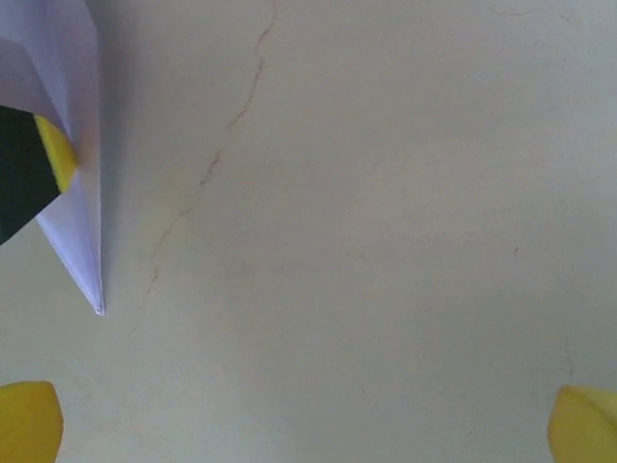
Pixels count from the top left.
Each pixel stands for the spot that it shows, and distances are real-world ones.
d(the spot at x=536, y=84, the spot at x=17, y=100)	222 mm
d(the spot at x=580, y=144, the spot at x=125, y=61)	209 mm
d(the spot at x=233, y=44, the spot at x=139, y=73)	58 mm
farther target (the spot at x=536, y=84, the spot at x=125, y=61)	The spot at x=125, y=61
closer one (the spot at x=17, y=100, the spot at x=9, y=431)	The spot at x=9, y=431
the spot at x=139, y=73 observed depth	244 mm
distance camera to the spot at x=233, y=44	216 mm
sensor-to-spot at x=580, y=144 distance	153 mm
